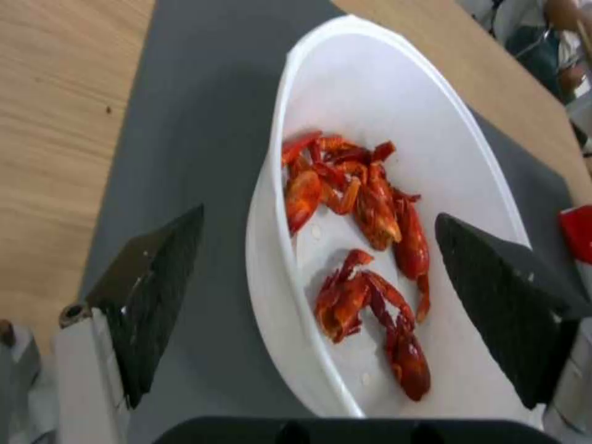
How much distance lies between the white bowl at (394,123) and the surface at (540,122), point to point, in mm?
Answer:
about 743 millimeters
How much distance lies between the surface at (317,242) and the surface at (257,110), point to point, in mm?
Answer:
about 112 millimeters
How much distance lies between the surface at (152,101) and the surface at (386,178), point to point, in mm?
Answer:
about 214 millimeters
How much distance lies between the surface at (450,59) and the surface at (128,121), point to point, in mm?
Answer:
about 584 millimeters
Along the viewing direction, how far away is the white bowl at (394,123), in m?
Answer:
about 0.279 meters
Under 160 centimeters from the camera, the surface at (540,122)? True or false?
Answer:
true
